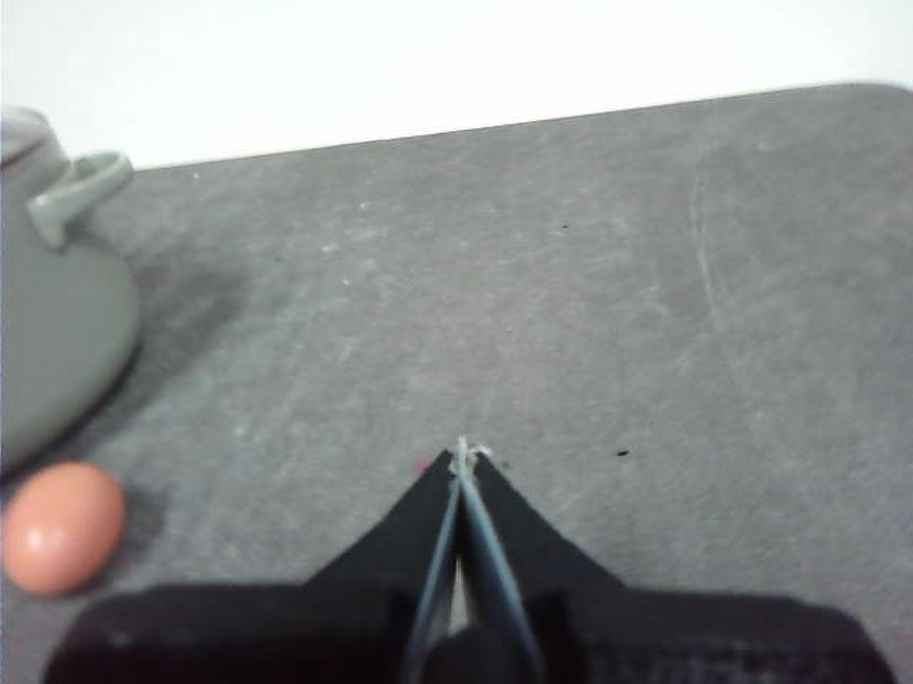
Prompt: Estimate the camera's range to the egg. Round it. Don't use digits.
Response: Twenty-five centimetres.

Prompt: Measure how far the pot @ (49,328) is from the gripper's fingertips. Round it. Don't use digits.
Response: Twenty-seven centimetres.

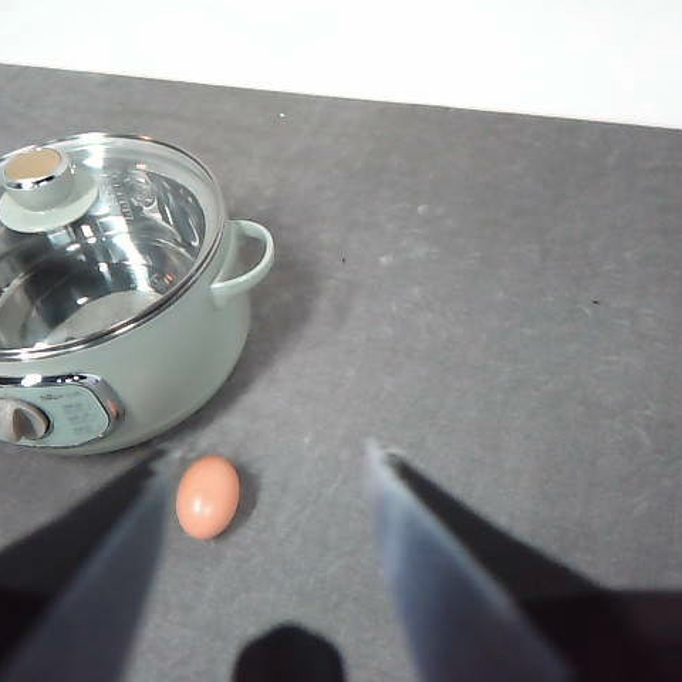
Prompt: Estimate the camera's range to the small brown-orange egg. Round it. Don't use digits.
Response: Forty-three centimetres.

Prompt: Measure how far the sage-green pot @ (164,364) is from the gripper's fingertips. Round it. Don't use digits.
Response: Thirty-one centimetres.

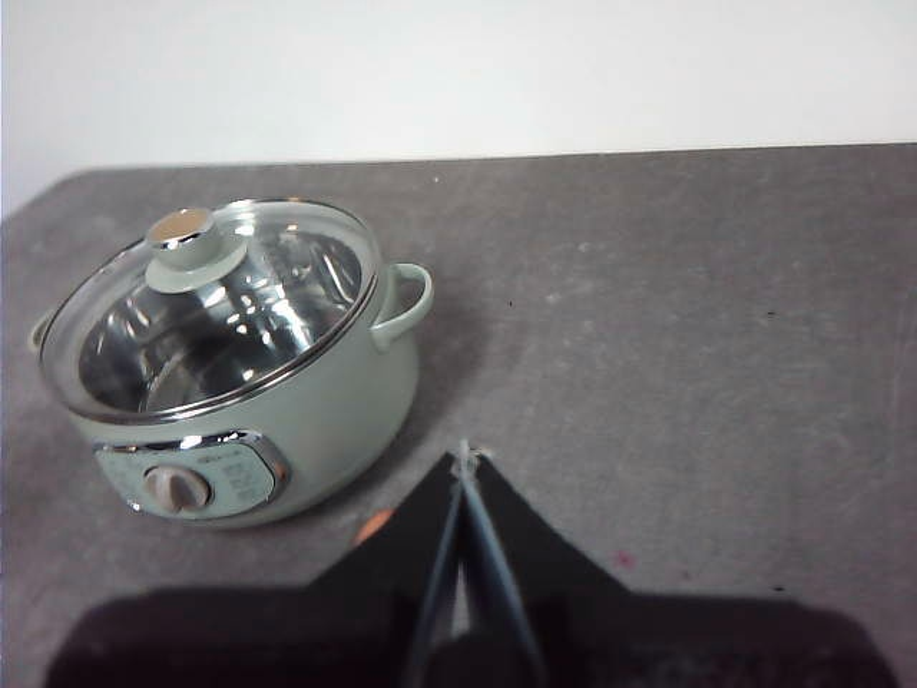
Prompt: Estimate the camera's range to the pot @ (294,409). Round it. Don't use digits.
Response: Forty centimetres.

